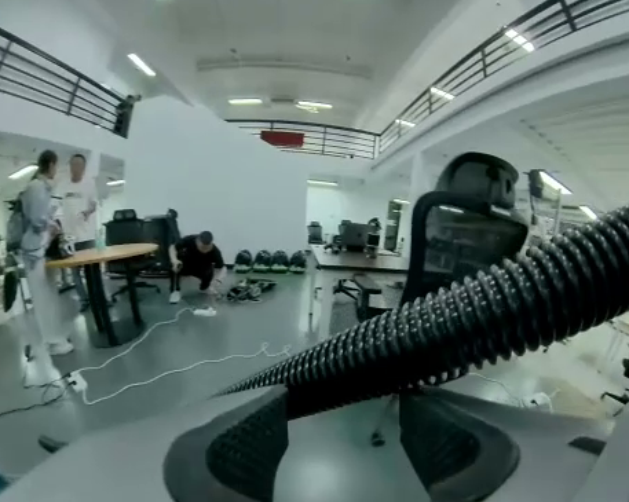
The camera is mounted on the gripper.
**Question:** Range to the point at (161, 290)?
A. 4.85 metres B. 8.67 metres C. 1.52 metres D. 2.71 metres
**Answer:** D

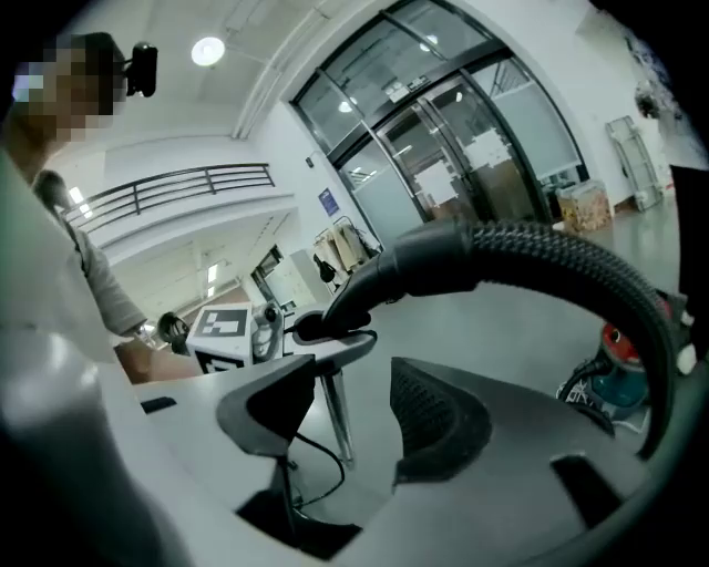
**Question:** Range to the point at (300, 289)?
A. 5.66 metres B. 3.79 metres
**Answer:** B

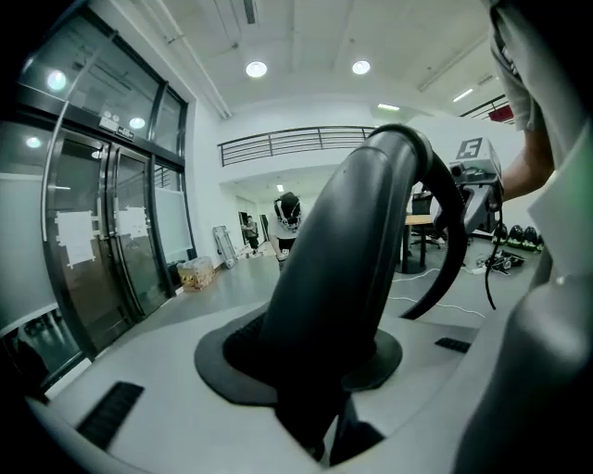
**Question:** Range to the point at (265, 144)?
A. 2.49 metres B. 3.85 metres
**Answer:** B

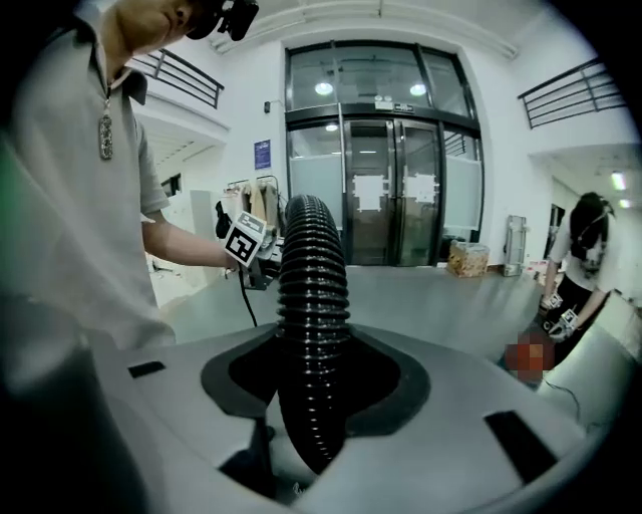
**Question:** Range to the point at (381, 150)?
A. 1.05 metres B. 2.09 metres
**Answer:** B

